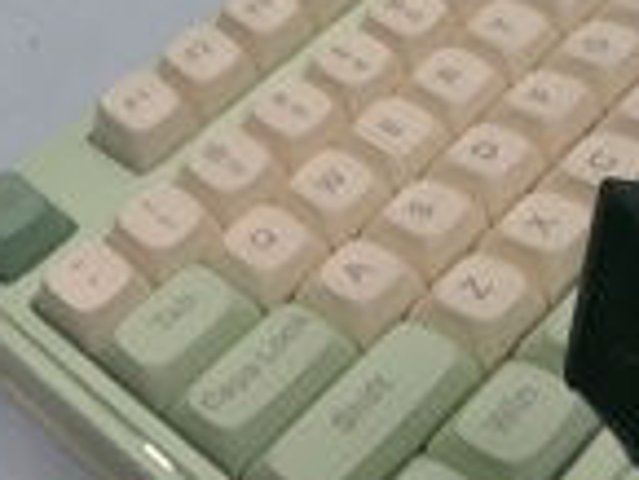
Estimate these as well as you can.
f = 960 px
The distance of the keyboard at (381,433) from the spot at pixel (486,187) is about 5.8 centimeters.
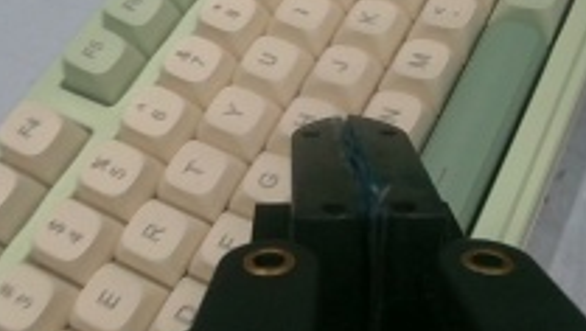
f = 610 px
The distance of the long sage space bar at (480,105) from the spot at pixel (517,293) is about 8.8 centimeters.
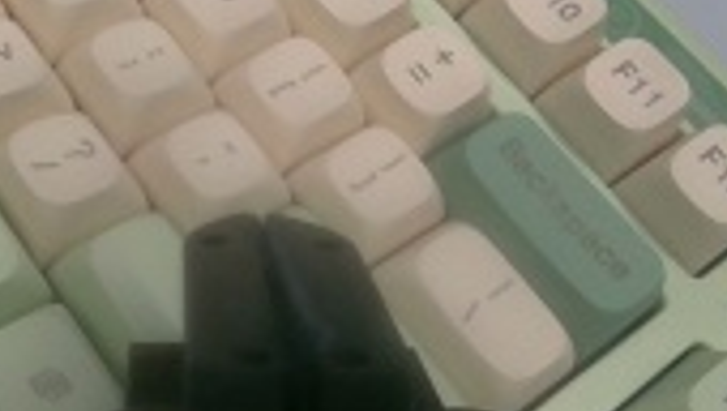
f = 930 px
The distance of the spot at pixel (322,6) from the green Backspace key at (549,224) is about 4.8 centimeters.
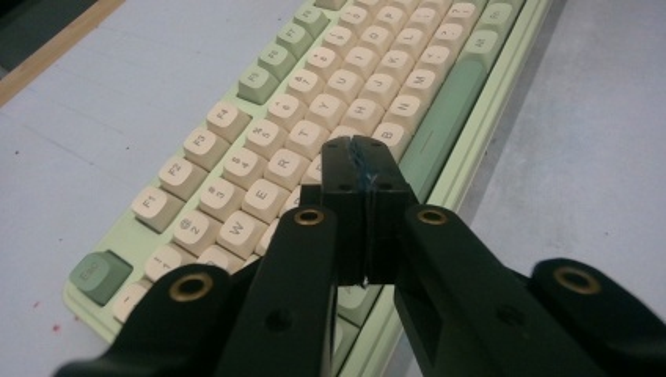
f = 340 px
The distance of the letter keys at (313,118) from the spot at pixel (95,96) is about 22.2 centimeters.
